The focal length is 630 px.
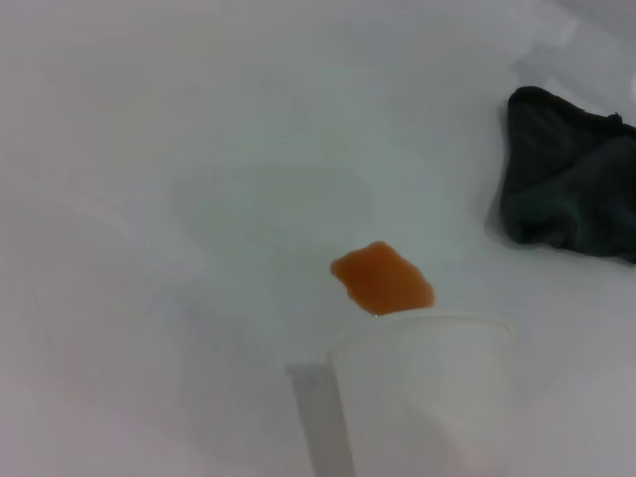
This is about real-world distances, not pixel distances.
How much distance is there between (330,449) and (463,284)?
11.1 centimetres

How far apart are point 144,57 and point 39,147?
0.286ft

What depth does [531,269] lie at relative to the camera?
0.333 metres

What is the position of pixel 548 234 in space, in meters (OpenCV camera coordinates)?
(0.120, -0.002, 0.330)

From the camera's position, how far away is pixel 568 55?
0.456 meters

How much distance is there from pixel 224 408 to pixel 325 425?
0.042m

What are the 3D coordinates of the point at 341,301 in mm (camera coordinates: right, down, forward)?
(11, 30, 296)

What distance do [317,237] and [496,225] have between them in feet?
0.335

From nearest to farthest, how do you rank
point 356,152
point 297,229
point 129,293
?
1. point 129,293
2. point 297,229
3. point 356,152

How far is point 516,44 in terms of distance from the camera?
45.1 cm

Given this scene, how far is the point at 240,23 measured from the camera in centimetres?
39.9

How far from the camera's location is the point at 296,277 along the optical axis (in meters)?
0.299

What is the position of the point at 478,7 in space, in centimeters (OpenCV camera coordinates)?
(11.8, -17.0, 46.8)

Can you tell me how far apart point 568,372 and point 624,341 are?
4.1 cm

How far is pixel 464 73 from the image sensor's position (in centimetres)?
41.8

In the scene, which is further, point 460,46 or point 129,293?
point 460,46

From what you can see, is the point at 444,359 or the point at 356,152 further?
the point at 356,152

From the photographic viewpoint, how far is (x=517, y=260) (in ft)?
1.097

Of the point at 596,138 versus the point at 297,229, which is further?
the point at 596,138

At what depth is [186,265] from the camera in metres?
0.290

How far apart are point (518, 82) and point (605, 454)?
0.248 meters

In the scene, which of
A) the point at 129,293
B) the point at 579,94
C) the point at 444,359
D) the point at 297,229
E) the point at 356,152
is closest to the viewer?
the point at 444,359

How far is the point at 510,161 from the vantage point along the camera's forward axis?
367mm
